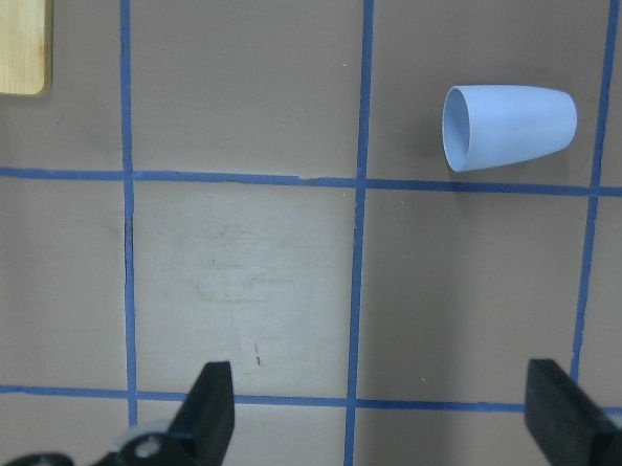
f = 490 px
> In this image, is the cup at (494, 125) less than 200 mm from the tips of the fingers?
no
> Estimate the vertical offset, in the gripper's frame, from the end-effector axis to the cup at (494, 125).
89 mm up
